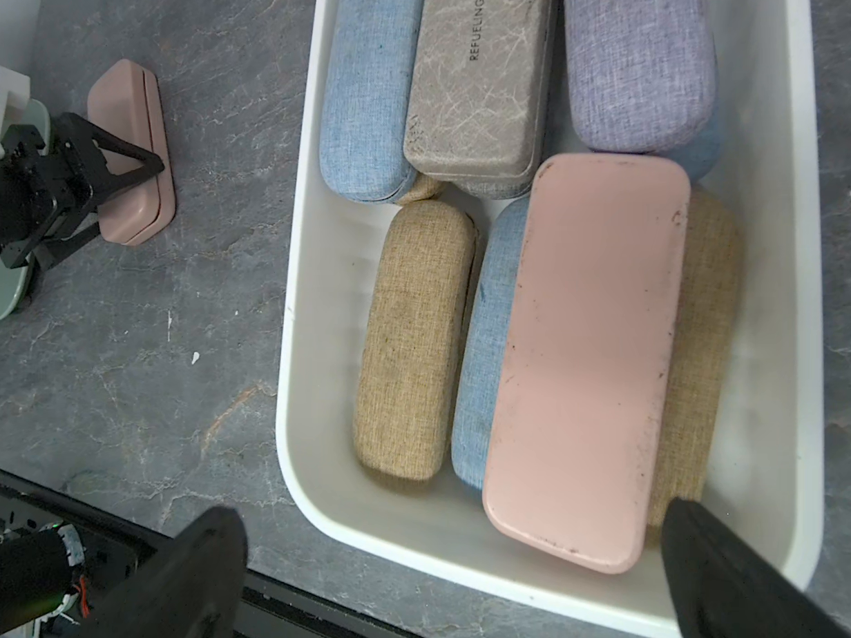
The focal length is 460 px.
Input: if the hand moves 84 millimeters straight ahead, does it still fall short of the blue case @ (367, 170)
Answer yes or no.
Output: Yes
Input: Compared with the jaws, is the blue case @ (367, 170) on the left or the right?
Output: left
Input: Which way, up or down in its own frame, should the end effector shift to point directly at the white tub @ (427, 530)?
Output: Down
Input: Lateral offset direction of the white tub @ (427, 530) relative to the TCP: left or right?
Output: left
